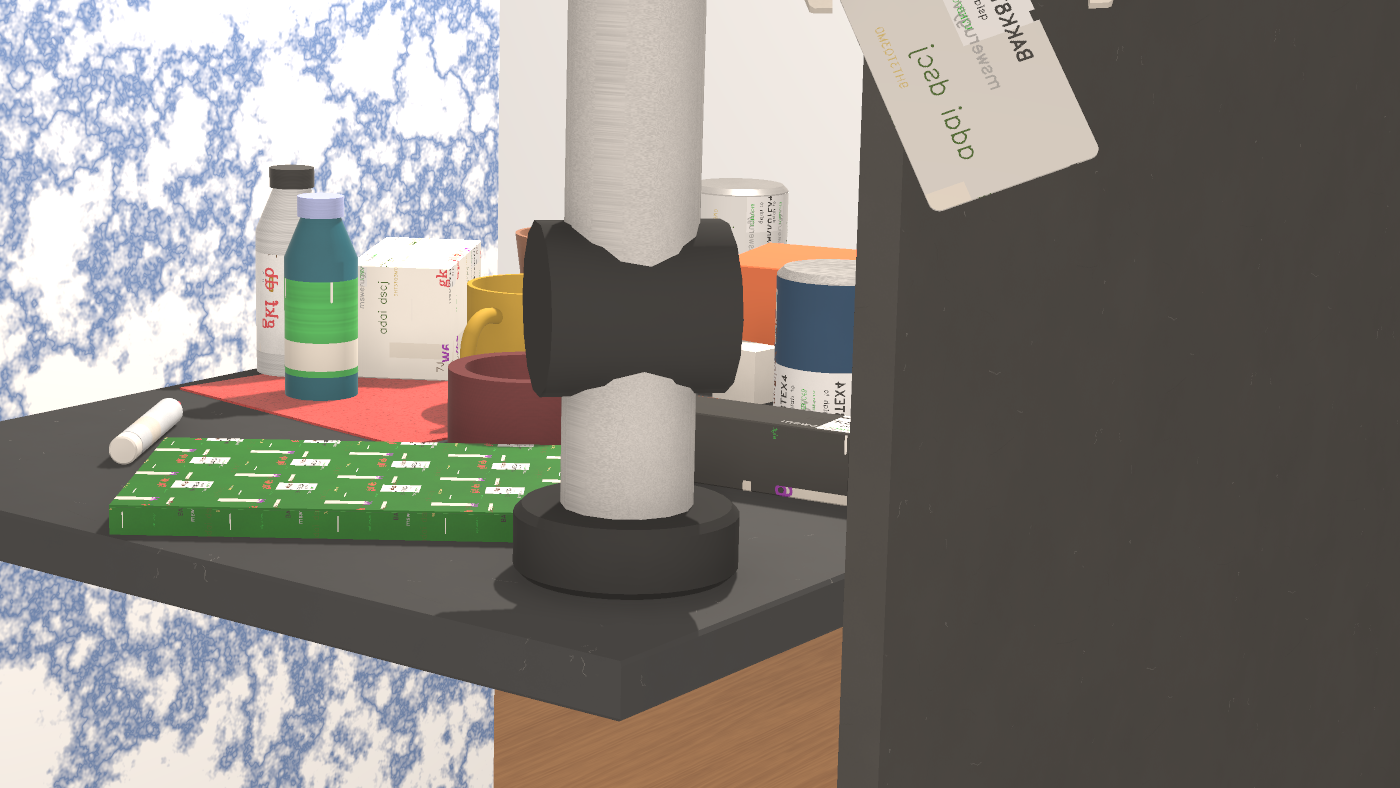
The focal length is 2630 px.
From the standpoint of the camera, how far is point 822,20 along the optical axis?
4.272 meters

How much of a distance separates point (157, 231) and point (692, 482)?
3.089 feet

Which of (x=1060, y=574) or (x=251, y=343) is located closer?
(x=1060, y=574)

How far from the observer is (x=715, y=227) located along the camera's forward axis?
1.288 m

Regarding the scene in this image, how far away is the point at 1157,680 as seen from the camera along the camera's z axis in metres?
1.316

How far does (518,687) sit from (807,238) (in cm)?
317.1

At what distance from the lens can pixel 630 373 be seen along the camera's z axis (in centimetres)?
127.2

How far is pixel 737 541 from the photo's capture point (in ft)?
4.310

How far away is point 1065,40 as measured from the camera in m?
1.140

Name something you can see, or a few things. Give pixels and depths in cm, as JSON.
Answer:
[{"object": "book", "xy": [332, 489], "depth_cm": 141.1}, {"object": "bottle", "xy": [321, 303], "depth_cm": 168.4}]

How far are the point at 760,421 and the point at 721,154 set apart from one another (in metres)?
2.936

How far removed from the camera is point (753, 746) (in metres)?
3.737

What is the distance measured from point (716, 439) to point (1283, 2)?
0.401 metres

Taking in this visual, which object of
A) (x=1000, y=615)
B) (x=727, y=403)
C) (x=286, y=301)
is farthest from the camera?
(x=286, y=301)

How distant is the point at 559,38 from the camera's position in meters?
4.479

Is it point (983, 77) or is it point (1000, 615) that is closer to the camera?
point (983, 77)

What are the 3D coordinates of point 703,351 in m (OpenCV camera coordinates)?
(0.002, -0.021, 1.270)

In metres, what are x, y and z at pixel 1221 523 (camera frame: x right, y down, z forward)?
(0.269, 0.067, 1.355)
